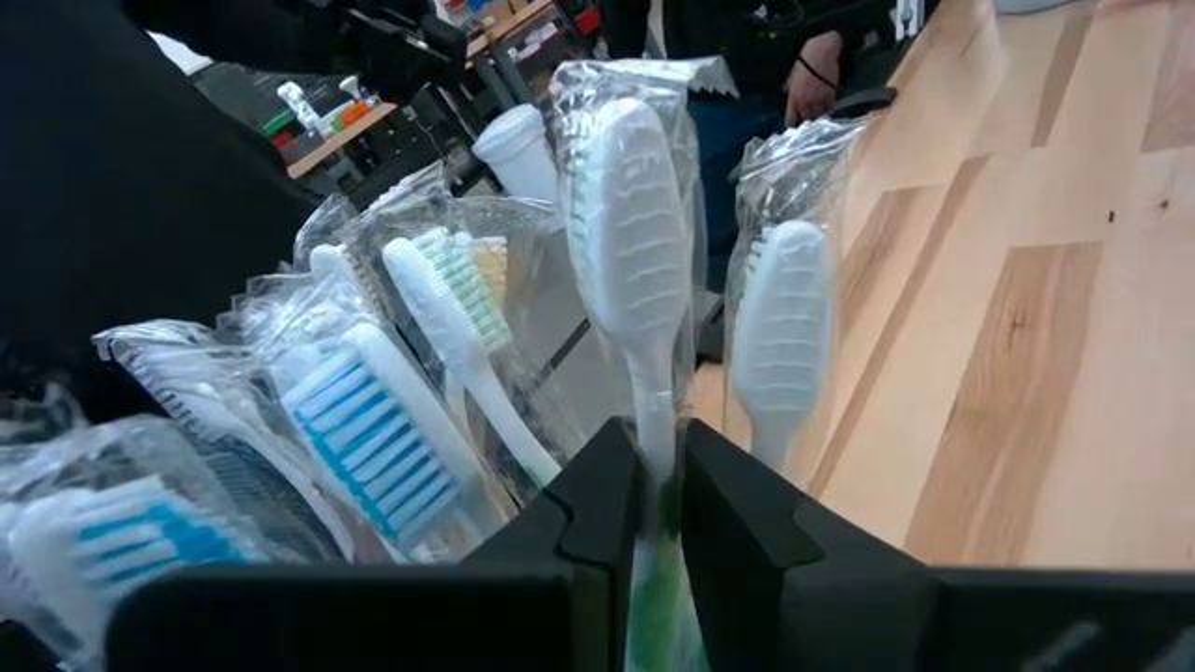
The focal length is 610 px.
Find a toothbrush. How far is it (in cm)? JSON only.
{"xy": [781, 320], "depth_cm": 8.9}
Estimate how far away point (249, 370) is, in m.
0.16
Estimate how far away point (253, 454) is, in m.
0.16
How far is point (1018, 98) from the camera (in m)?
0.41
